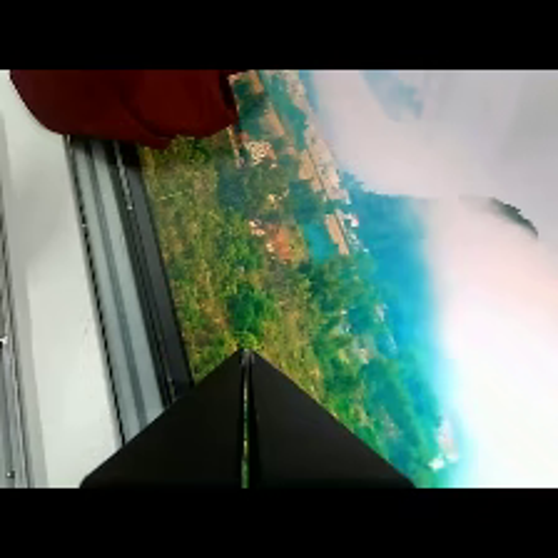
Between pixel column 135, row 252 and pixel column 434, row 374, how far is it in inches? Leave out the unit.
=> 12.0
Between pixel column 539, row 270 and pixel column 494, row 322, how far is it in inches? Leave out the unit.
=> 2.4
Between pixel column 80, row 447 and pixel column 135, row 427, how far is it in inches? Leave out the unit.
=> 2.0
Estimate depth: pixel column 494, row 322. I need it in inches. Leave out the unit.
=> 18.5
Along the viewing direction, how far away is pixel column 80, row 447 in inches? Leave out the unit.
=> 19.4
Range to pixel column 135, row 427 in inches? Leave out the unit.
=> 19.4
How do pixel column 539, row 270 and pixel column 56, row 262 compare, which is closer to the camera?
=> pixel column 539, row 270
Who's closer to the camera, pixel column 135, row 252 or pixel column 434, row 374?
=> pixel column 434, row 374
